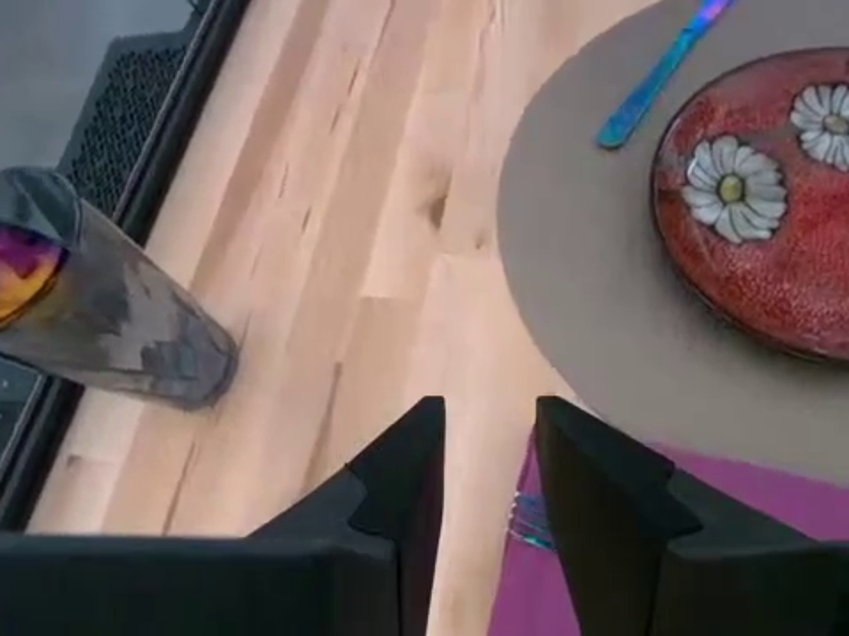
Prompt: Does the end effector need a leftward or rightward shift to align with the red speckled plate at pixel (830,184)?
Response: Right.

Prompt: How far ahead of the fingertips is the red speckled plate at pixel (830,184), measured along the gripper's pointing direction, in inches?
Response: Approx. 9.8 in.

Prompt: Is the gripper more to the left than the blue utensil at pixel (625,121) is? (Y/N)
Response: Y.

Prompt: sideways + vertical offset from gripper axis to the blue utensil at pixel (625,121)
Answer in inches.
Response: Right: 4.5 in, up: 2.1 in.

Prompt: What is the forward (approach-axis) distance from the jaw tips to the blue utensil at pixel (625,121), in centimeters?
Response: Approx. 32.1 cm.

